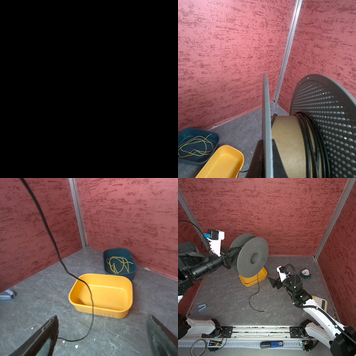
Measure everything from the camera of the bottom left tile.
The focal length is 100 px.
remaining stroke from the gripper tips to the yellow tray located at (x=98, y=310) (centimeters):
18
